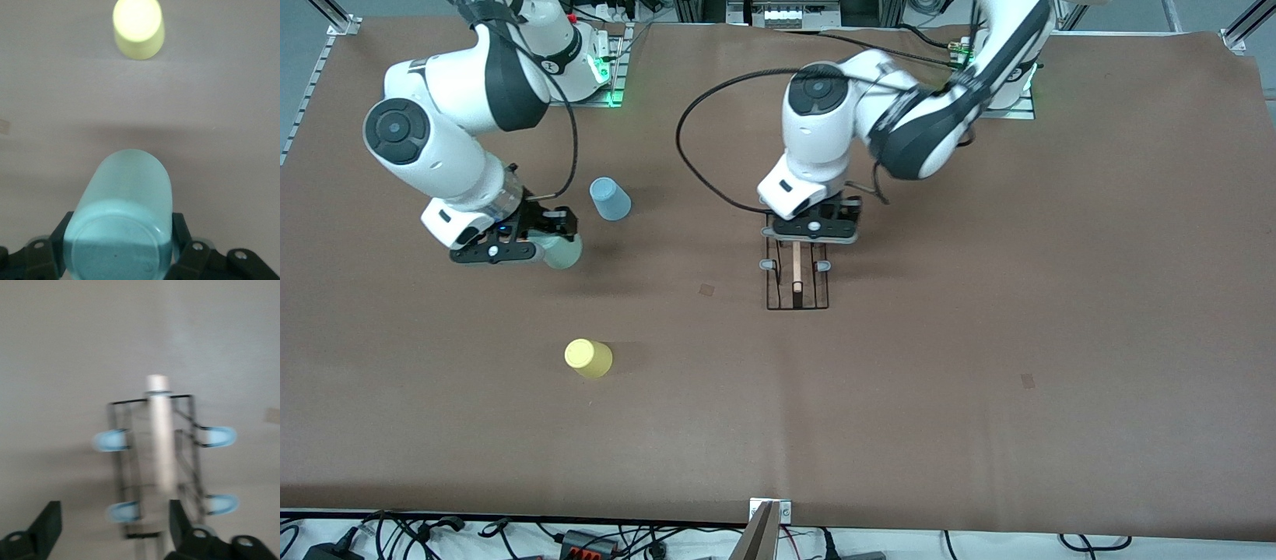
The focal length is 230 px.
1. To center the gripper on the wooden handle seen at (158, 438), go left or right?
right
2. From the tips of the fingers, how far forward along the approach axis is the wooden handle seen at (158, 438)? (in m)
0.078 m
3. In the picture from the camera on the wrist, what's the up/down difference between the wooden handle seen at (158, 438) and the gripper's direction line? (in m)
up by 0.039 m
